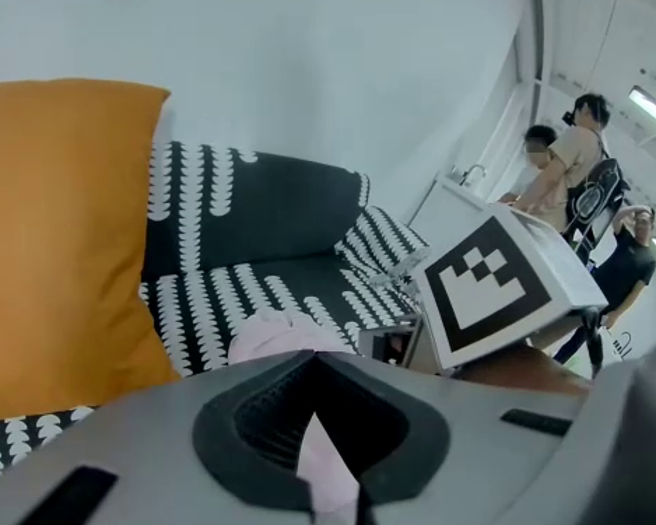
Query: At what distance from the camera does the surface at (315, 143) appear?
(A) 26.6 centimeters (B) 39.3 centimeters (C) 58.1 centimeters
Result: C
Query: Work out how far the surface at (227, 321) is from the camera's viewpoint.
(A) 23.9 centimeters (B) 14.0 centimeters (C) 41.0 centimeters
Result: C
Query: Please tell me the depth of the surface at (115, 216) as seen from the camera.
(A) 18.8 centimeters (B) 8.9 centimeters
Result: A
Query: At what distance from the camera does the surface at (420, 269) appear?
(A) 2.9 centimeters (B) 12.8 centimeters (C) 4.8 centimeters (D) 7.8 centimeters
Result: B
